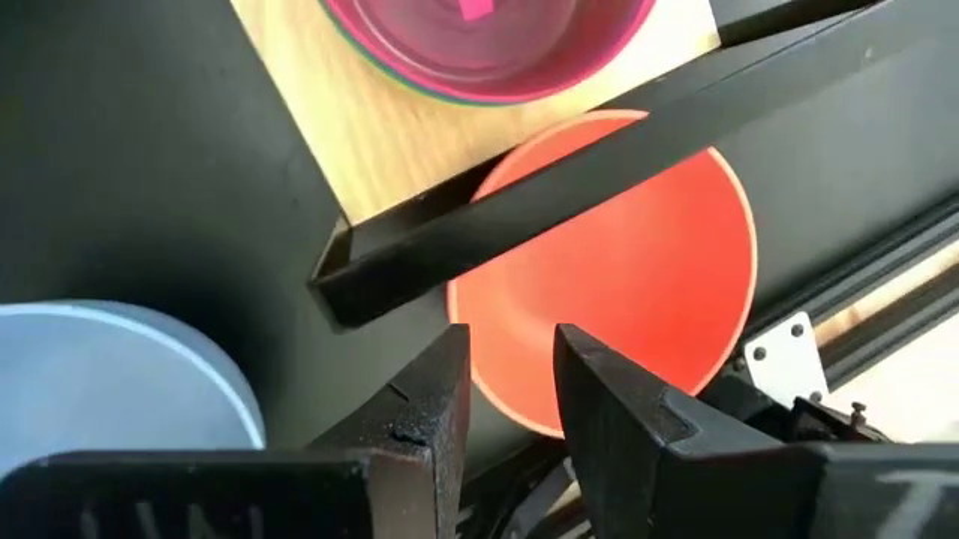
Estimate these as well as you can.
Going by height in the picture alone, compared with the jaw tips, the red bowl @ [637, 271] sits higher.
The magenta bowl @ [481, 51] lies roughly 7.0 inches from the fingertips.
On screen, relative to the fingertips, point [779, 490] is lower.
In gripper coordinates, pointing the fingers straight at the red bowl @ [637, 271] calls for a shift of 3.4 inches to the right and 1.9 inches down.
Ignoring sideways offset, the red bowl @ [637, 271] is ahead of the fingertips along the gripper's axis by 6.8 inches.
